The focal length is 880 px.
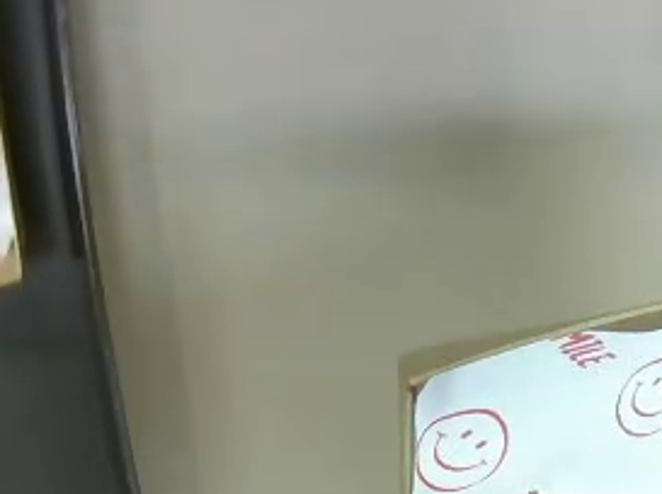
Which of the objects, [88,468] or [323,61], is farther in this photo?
[88,468]

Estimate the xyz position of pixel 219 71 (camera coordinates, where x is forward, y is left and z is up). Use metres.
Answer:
(0.311, 0.040, 0.063)

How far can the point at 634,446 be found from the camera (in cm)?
14.2

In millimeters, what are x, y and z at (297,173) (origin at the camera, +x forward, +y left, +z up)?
(317, 12, 27)

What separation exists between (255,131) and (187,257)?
54 millimetres

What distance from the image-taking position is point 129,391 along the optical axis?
13.40 inches

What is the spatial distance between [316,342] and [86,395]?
9.5 centimetres

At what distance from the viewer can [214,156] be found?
31.7cm

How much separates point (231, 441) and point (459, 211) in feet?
0.419

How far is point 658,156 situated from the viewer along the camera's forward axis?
30.7 cm

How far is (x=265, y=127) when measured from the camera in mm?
314

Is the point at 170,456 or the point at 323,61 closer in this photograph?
the point at 323,61

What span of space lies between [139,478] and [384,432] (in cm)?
10.4

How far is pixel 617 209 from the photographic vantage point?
312 millimetres

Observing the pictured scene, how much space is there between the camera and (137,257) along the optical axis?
0.328 metres

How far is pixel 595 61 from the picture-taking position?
301 mm

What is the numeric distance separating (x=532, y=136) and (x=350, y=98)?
0.219 feet

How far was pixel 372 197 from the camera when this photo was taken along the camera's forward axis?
31.7 centimetres

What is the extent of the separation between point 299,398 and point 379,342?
0.039 metres

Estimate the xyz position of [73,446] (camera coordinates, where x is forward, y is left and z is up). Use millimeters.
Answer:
(343, 106, -80)
